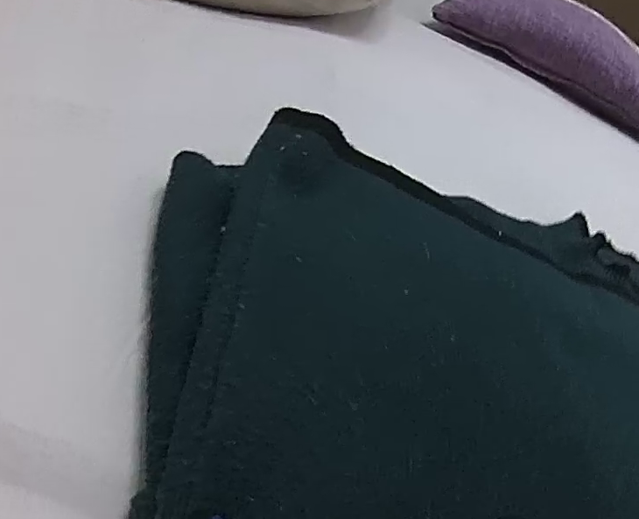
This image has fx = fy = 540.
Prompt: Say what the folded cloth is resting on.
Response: On a white, sheet-like surface

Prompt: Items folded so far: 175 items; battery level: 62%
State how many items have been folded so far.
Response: So far, 175 items have been folded.

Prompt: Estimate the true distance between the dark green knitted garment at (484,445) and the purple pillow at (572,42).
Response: 705 millimetres.

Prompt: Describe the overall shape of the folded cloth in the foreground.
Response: Roughly rectangular, with a pointed corner

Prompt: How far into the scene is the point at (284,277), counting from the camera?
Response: 174 millimetres.

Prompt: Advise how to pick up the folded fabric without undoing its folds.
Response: Grip all the layers together and support it from underneath while lifting slowly.

